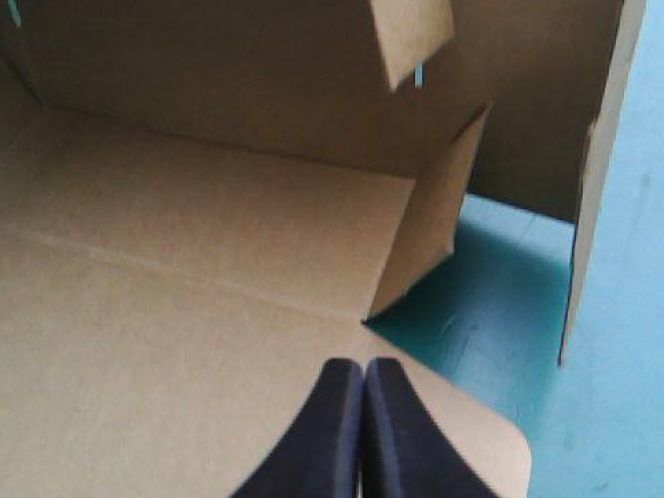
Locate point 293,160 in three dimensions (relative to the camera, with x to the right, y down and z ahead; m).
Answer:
(-0.025, -0.058, 0.441)

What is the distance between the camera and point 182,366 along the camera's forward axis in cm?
36.5

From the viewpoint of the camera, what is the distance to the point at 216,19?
1.195 ft

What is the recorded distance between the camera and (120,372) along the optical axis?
1.206 ft

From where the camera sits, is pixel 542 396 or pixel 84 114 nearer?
pixel 542 396

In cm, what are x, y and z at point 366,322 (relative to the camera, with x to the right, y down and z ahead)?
(1.9, 4.0, 36.6)

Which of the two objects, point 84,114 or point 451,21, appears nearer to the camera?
point 451,21

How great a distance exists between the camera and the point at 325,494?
78mm

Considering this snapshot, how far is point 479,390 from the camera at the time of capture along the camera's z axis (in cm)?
33.6

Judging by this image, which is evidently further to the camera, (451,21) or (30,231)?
(30,231)

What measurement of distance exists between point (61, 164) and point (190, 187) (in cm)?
9.4

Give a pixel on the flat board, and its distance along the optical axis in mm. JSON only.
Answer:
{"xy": [121, 344], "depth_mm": 377}

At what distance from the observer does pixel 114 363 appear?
0.371 metres

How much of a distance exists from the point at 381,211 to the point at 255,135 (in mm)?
95

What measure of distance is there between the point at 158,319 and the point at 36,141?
0.180 meters

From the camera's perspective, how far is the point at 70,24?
16.03 inches

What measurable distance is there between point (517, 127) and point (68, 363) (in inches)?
10.56

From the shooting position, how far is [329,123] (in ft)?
1.303
